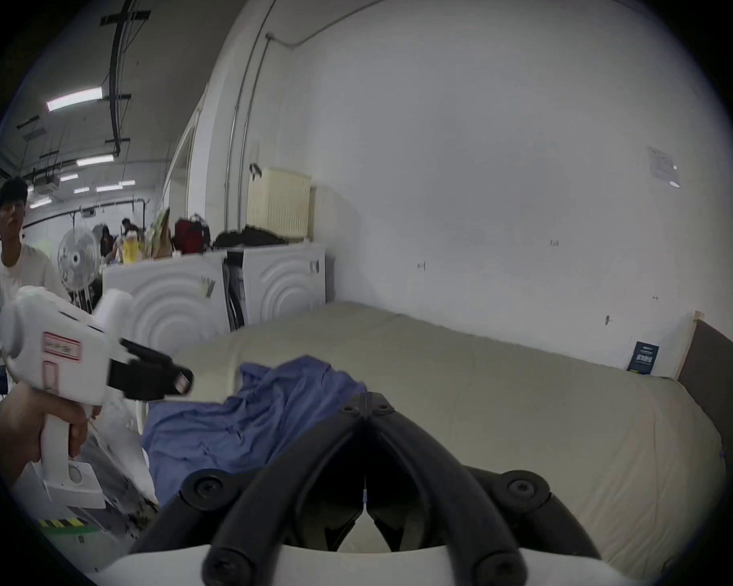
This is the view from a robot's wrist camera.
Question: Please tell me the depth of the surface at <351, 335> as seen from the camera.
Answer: about 904 mm

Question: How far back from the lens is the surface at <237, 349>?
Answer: about 718 mm

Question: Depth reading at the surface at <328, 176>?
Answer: about 1451 mm

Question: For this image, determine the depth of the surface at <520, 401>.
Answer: about 482 mm

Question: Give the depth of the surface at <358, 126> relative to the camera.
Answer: about 1228 mm

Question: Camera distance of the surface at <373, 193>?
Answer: about 1261 mm

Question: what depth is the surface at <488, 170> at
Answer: about 861 mm

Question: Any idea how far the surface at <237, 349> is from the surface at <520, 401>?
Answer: about 919 mm

